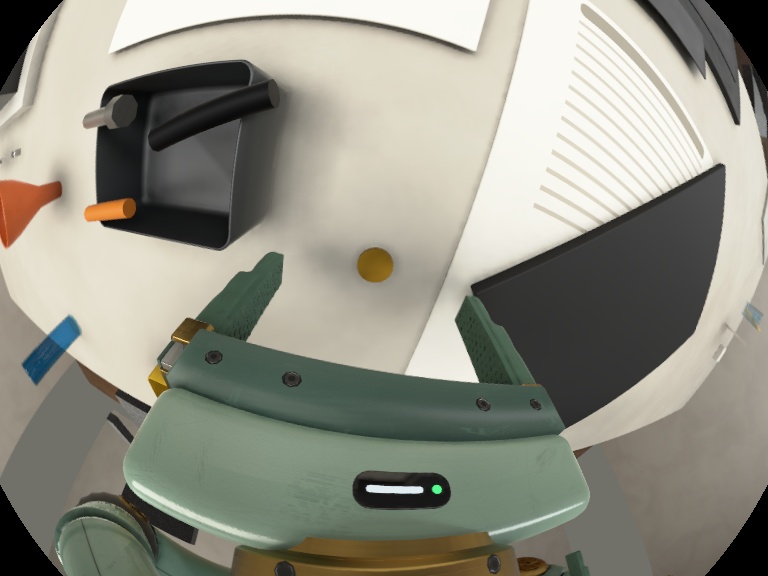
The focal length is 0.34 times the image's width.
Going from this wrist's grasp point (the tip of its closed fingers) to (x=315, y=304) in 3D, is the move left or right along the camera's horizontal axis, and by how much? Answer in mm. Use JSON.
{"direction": "left", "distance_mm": 49}

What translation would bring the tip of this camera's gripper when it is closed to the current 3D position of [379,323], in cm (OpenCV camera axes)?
(0.2, 2.8, 5.9)

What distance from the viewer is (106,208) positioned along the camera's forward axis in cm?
8.8

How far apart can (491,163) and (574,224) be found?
9.2 centimetres

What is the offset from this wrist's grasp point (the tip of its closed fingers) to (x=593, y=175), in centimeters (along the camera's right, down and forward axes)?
(17.5, -9.2, -0.5)

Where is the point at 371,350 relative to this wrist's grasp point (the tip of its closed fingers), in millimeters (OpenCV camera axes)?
(-6, 55, 74)

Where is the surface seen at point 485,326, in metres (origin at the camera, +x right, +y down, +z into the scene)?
(0.053, 0.020, 0.128)

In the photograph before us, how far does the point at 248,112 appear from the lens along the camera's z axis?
0.264 feet

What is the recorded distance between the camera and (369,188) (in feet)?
0.53

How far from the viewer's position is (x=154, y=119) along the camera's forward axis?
0.12 metres

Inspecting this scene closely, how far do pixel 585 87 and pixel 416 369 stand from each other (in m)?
0.29

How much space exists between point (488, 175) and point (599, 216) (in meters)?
0.12

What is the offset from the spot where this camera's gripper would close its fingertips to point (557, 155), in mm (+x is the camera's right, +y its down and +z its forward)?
(132, -98, -10)

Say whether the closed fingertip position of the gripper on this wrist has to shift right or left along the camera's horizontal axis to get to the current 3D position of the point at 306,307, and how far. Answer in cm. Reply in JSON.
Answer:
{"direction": "left", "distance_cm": 5.7}

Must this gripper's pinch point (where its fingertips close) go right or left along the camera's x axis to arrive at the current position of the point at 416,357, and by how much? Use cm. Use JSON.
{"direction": "right", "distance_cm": 3.5}

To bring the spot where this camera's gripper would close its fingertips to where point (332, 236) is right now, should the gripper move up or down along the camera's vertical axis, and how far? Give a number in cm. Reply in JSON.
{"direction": "up", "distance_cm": 3.6}

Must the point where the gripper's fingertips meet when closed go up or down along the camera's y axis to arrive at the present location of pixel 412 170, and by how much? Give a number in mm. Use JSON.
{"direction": "up", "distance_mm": 76}

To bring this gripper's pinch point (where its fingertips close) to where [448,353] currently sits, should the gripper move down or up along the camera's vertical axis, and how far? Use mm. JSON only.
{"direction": "down", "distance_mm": 59}

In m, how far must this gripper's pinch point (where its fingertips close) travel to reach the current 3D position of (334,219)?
0.06

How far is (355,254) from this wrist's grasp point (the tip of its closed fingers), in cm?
4.1
